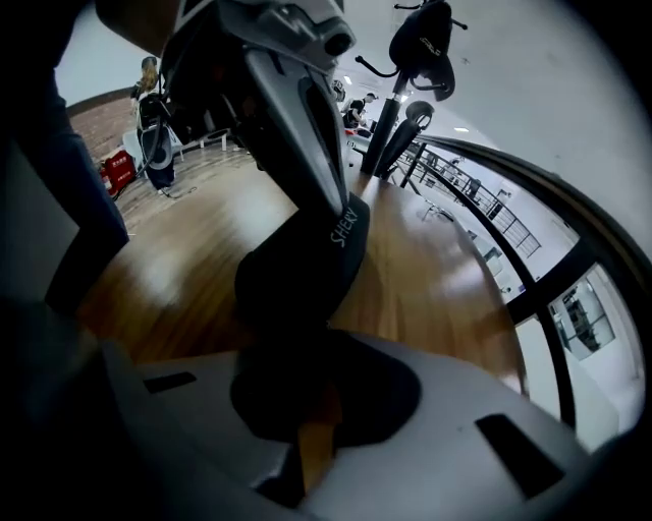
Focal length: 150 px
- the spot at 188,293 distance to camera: 0.098 meters
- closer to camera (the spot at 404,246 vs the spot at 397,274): the spot at 397,274
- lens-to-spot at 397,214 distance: 0.284 meters
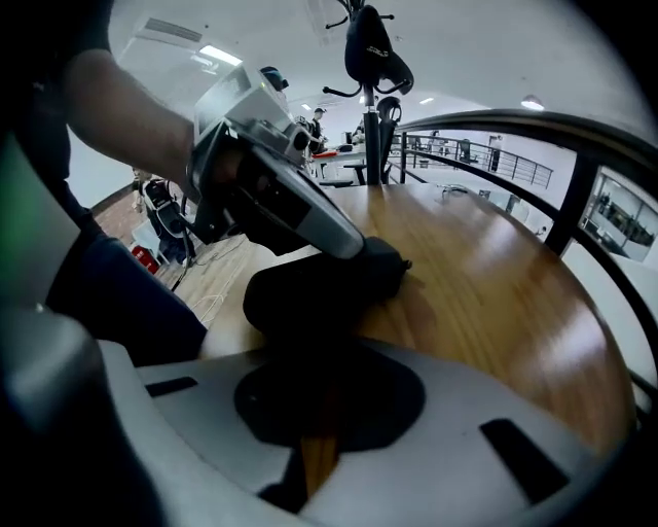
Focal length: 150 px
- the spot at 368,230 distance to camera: 0.265 meters
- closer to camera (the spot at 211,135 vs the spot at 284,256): the spot at 211,135
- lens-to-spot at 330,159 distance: 1.643 meters
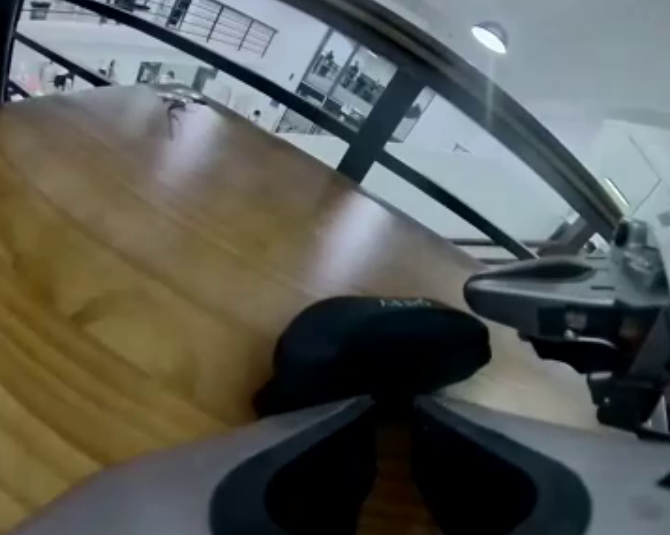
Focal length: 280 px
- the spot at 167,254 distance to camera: 0.183 meters
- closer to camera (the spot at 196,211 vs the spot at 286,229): the spot at 196,211
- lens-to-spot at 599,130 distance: 2.043 meters
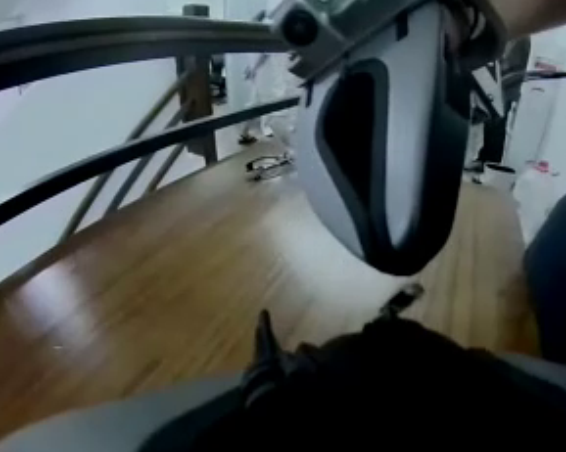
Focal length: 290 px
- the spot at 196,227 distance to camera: 0.422 meters
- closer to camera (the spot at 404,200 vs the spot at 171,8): the spot at 404,200
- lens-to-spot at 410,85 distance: 0.085 meters
